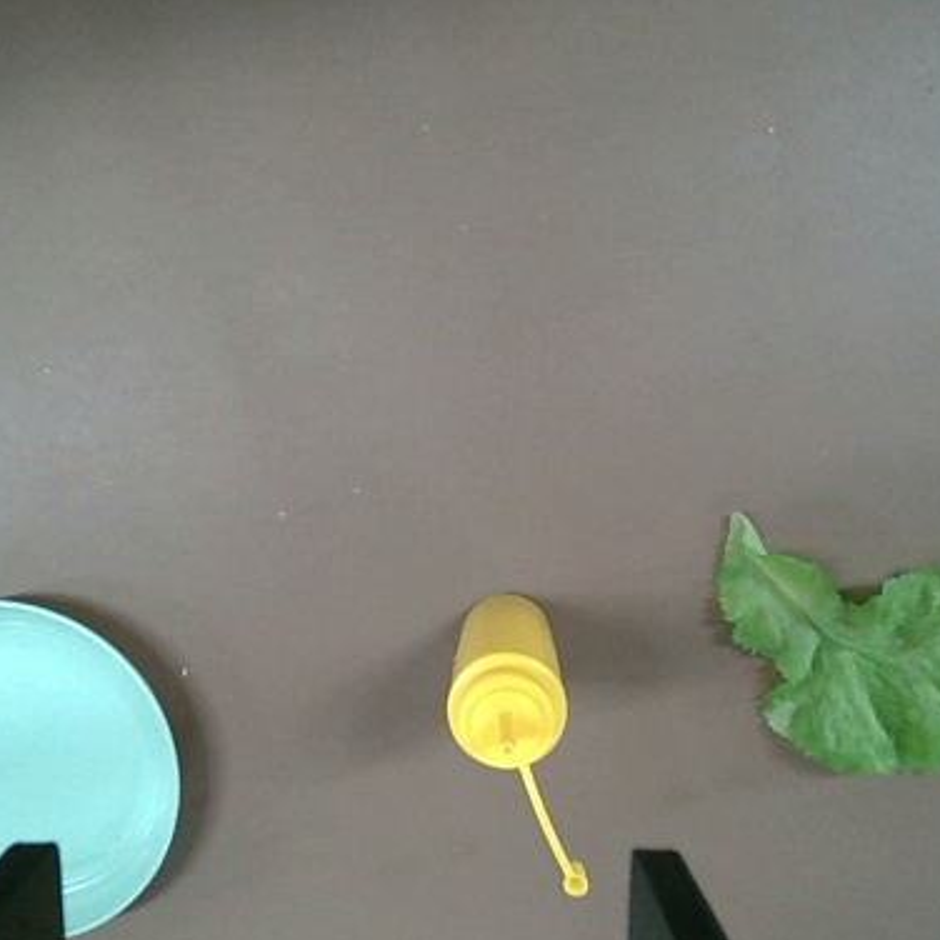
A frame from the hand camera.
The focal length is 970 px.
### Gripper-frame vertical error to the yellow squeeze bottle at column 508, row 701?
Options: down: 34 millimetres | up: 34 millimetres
down: 34 millimetres

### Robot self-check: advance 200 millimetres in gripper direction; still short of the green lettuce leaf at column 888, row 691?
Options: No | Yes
Yes

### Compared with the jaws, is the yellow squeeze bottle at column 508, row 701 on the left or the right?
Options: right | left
right

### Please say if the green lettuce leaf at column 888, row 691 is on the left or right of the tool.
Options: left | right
right

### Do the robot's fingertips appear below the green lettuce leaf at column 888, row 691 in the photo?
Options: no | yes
yes

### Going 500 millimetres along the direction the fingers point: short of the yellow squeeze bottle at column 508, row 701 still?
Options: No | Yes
No

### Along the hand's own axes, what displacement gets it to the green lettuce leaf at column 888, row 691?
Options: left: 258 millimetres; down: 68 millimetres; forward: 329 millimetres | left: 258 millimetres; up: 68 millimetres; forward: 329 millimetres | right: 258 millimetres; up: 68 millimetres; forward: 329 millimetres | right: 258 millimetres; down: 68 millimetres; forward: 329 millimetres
right: 258 millimetres; down: 68 millimetres; forward: 329 millimetres

